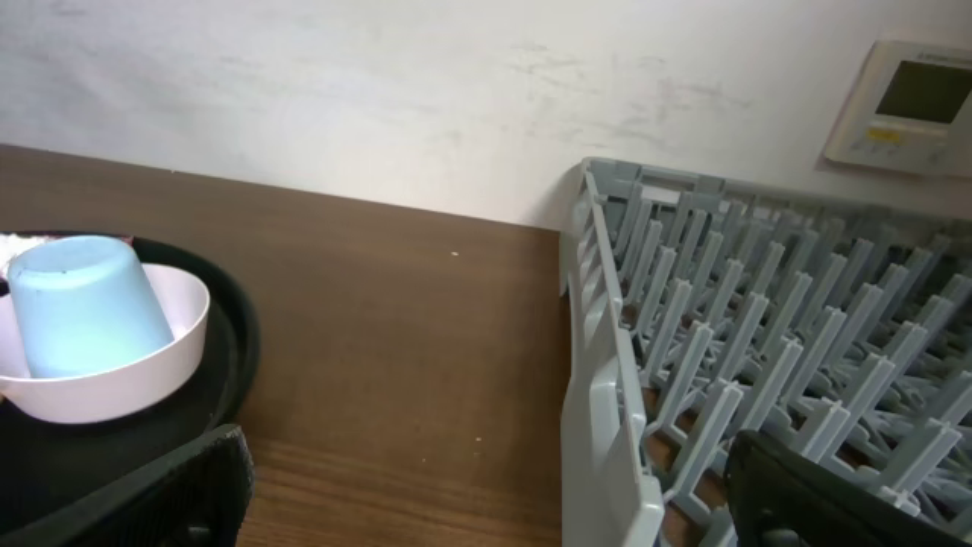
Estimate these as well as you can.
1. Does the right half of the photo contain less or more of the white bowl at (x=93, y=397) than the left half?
Less
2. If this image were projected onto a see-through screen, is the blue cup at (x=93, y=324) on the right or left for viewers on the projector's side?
Left
